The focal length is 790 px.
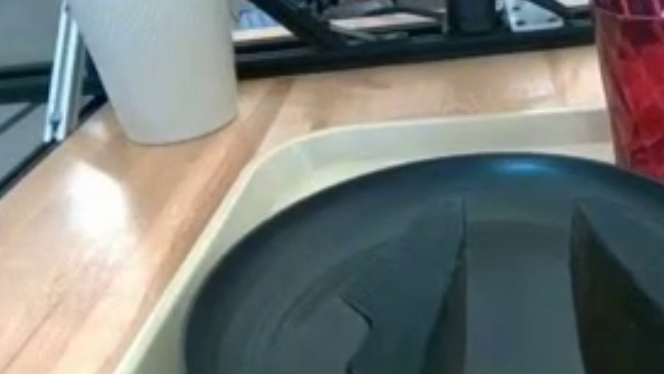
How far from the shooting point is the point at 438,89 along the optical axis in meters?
0.66

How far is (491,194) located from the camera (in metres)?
0.45

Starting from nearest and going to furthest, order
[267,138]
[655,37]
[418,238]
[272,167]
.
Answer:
[418,238] < [655,37] < [272,167] < [267,138]

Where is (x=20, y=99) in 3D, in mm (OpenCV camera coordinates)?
(-306, -90, 820)

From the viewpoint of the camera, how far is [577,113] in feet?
1.72

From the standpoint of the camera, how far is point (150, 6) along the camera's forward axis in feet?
1.95

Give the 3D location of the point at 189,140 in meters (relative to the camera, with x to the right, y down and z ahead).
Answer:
(-0.111, -0.038, 0.646)

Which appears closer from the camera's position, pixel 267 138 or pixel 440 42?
pixel 267 138

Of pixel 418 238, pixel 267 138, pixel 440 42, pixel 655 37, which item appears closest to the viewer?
pixel 418 238

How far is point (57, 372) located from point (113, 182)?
0.21 m

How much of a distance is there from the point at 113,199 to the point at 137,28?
13.1cm

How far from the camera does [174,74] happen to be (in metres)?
0.62

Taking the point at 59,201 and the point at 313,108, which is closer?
the point at 59,201

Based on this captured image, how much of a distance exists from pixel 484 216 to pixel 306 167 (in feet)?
0.52

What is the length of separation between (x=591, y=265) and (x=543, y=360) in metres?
0.26

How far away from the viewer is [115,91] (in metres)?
0.64

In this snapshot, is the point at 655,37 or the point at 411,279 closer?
the point at 411,279

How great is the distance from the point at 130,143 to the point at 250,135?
0.330 feet

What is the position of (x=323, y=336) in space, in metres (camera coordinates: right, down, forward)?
(0.000, 0.012, 0.069)

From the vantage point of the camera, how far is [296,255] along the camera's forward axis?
0.42 metres

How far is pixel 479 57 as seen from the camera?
72.0 cm

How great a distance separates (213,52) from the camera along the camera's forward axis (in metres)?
0.64

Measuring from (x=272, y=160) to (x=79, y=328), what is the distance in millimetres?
169
